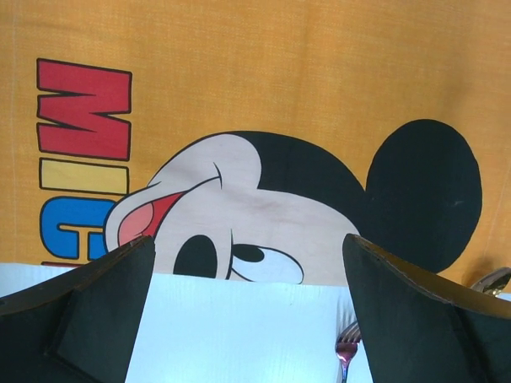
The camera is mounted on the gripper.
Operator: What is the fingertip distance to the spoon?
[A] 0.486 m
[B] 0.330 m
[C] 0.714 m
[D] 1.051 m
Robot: [B]
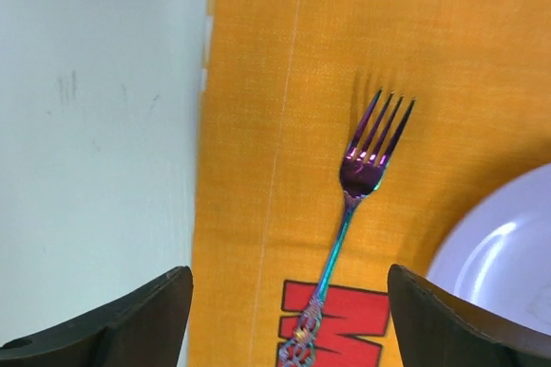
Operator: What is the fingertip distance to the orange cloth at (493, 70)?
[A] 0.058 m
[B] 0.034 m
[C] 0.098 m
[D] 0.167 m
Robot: [D]
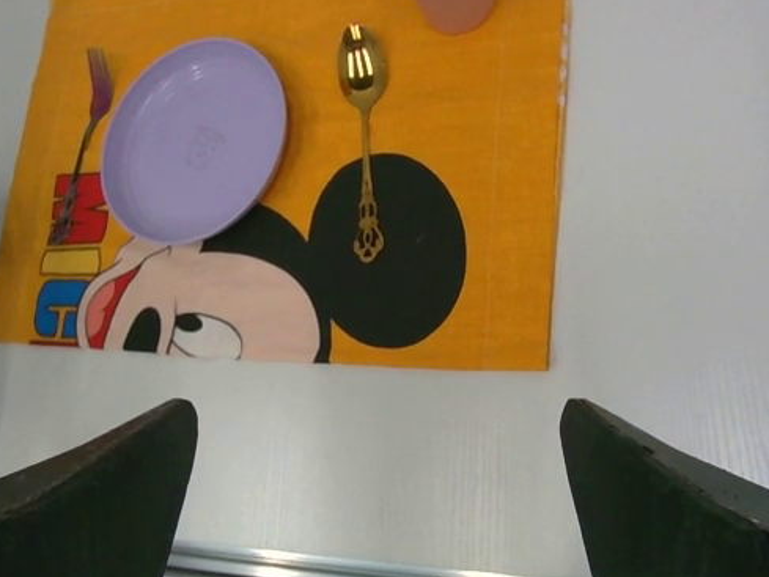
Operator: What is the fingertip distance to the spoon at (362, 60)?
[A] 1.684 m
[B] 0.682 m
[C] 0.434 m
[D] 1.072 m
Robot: [C]
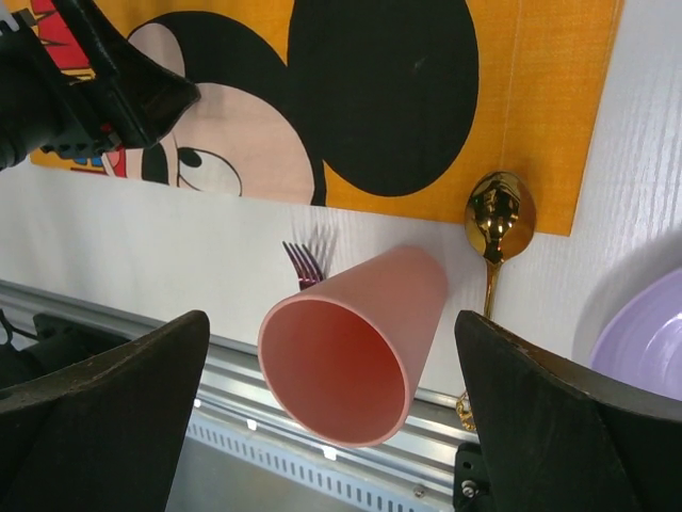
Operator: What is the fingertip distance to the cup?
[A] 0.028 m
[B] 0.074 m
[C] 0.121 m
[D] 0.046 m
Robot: [C]
